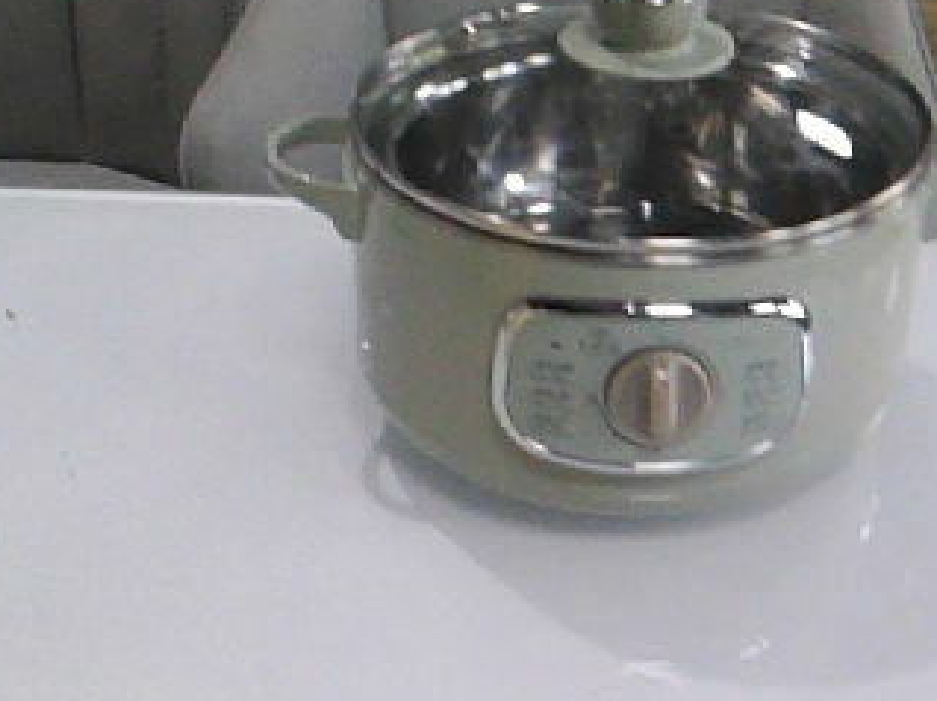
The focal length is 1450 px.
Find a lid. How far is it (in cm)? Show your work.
Location: (540, 125)
Opposite edges: (355, 107), (926, 107)
Span in pixels = 926 - 355 = 571 px
Physical span: about 23.7 cm
Distance = focal length * physical span / span in pixels = 1450 * 23.7 / 571 = 60.2 cm
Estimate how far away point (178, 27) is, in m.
1.34
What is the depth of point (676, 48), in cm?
57.7
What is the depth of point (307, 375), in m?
0.69
